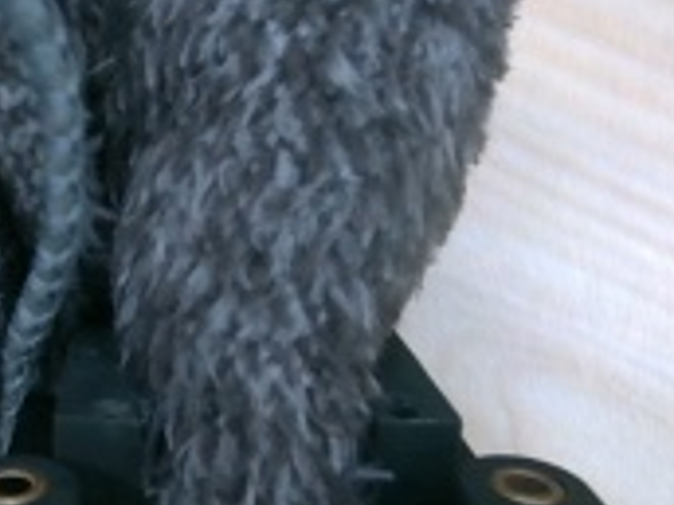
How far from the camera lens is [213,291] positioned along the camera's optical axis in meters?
0.074

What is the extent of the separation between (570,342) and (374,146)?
119mm

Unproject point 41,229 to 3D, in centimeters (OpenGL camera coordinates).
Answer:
(-3.0, 0.3, -8.4)

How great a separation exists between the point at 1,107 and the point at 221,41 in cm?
2.3

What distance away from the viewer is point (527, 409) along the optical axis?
0.586ft

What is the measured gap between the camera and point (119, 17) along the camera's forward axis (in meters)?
0.087

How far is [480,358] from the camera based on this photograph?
0.180 metres

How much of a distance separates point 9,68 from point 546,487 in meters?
0.063

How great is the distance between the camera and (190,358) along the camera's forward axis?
0.240 feet

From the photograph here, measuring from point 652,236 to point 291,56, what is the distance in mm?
139

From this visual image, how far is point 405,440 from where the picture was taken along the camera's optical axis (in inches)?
3.07

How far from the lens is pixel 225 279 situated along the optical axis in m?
0.074

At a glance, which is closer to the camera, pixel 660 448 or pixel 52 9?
pixel 52 9

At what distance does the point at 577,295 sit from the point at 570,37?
62 mm

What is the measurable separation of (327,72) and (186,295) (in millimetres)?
23

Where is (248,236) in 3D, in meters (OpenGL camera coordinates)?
(-0.008, 0.001, -0.075)

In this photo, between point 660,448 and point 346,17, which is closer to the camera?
point 346,17

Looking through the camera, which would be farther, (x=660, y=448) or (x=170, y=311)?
(x=660, y=448)

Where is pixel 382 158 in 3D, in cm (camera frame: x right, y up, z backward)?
(0.4, 0.8, -7.8)

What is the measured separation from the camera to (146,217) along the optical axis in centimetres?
7.8

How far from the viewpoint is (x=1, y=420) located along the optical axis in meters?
0.084
